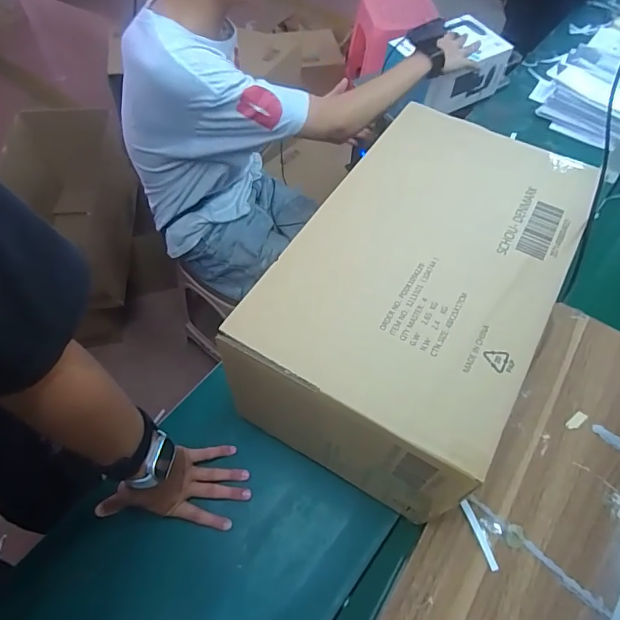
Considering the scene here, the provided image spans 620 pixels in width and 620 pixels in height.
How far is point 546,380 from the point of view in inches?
27.08

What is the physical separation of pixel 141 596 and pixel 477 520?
1.447 feet

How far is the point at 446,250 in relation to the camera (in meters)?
0.538

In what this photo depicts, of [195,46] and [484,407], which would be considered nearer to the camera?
[484,407]

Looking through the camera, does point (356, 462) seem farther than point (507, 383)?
Yes

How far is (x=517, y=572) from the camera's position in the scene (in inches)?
22.07

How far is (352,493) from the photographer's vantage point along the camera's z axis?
624mm

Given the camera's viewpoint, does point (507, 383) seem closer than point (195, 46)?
Yes

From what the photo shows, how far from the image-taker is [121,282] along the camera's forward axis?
1.226m

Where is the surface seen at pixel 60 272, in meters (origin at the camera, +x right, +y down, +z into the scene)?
(-0.170, -0.025, 0.306)

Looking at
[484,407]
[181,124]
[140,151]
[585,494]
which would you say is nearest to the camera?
[484,407]

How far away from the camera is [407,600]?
540mm

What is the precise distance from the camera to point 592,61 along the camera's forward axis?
1018 millimetres

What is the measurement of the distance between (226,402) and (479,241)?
1.372ft

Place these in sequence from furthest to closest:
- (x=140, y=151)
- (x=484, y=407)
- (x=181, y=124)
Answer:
(x=140, y=151), (x=181, y=124), (x=484, y=407)

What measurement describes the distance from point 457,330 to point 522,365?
71 millimetres

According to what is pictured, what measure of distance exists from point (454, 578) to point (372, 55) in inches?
80.26

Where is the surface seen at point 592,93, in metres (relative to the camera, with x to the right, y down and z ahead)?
(0.623, -0.479, 1.014)

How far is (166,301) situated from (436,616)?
4.102 ft

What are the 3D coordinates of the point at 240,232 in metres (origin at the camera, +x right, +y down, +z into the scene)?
(-0.158, -0.175, 1.018)

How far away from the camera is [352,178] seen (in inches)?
24.23

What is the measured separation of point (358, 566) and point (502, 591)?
0.560 feet

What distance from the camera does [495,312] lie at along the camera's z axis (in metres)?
0.492
